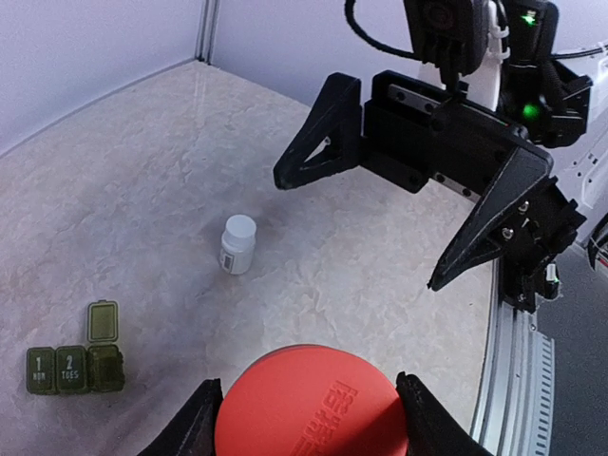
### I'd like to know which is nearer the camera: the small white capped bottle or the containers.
The containers.

